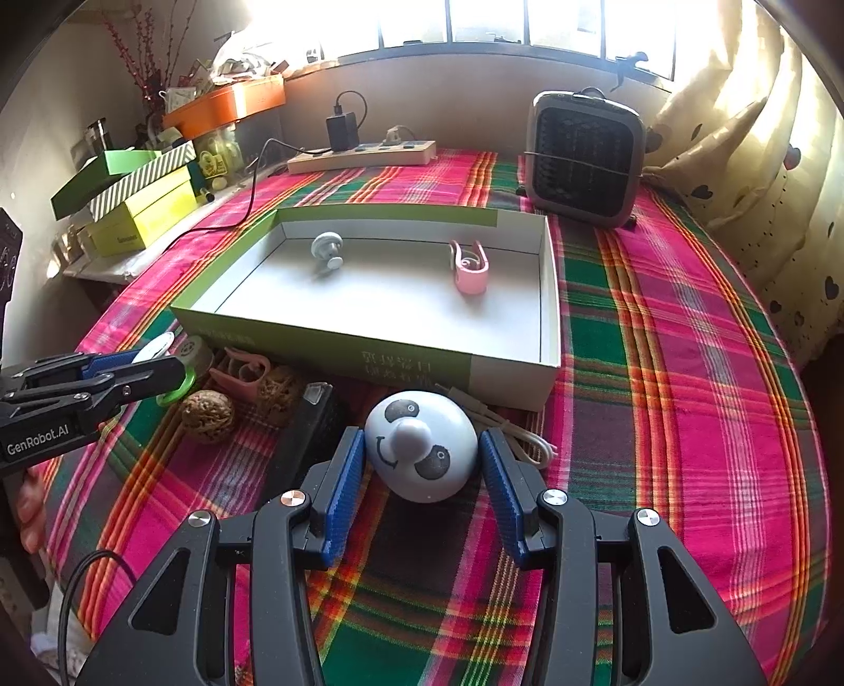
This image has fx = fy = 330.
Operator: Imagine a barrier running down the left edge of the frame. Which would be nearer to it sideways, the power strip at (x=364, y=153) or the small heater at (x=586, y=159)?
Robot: The power strip
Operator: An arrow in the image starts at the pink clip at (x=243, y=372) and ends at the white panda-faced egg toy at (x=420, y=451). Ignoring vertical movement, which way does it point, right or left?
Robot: Right
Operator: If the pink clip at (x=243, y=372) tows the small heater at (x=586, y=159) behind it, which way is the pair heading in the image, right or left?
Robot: Left
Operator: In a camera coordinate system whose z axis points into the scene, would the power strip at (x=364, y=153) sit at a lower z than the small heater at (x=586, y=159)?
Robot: No
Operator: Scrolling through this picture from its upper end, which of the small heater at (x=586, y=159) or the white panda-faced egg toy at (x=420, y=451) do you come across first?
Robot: The small heater
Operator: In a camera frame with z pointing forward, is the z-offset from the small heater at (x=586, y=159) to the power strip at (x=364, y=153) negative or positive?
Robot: Positive
